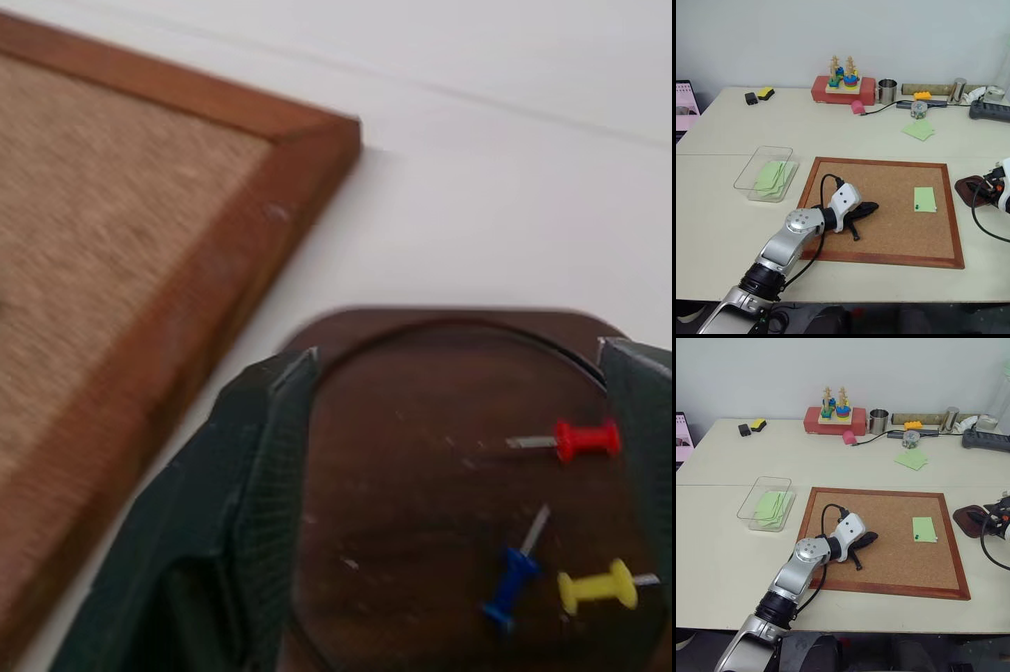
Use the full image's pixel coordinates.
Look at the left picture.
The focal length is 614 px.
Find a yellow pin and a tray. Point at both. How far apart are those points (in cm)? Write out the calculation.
Yellow pin: pixel (597, 590), depth ≈ 12.0 cm
Tray: pixel (439, 549), depth ≈ 12.5 cm
Gap in the image plane ≈ 3.2 cm
Depth gap = 12.5 - 12.0 = 0.5 cm
Distance = sqrt(gap in the image plane^2 + depth gap^2) = sqrt(3.2^2 + 0.5^2) = 3.2 cm
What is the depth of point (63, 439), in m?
0.13
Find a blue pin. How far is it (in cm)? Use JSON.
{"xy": [509, 594], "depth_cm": 12.1}
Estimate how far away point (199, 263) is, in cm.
16.0
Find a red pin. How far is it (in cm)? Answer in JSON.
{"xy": [583, 437], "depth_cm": 13.5}
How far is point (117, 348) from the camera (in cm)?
14.5
